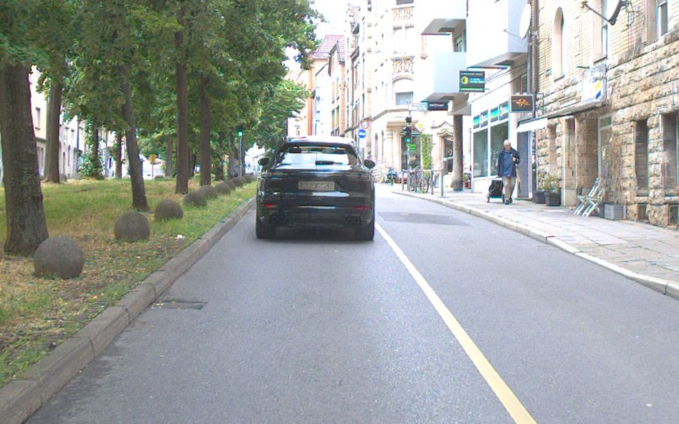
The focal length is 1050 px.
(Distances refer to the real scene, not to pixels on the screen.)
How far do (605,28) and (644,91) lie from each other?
425 centimetres

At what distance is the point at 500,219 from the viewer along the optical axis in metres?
24.0

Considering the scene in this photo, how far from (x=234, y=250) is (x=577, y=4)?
47.9ft

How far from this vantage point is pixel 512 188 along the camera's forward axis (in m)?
30.2

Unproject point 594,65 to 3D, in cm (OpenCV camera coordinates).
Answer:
(623, -341, 2534)

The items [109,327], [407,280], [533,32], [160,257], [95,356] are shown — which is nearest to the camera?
[95,356]

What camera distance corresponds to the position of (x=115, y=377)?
708cm

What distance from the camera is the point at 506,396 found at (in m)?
6.65

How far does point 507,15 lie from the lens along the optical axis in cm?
3103

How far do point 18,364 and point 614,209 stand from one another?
17651mm

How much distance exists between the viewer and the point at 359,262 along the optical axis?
1405 cm

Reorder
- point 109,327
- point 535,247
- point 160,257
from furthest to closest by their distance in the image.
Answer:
point 535,247
point 160,257
point 109,327

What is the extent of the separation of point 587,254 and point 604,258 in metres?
0.74

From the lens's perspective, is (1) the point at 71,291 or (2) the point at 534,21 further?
(2) the point at 534,21

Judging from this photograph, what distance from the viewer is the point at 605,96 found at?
22.8 meters

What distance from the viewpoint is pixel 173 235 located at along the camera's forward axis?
51.4ft

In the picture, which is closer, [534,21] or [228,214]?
[228,214]

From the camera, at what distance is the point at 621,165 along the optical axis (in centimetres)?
2284

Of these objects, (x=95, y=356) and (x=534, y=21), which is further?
(x=534, y=21)

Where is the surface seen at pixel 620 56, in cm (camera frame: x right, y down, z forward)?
(621, -327, 2290)

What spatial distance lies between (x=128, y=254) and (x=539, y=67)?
67.7ft

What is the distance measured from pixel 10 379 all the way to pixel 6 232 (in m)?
9.53

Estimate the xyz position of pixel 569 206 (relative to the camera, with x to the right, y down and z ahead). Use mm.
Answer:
(6075, -142, 27649)
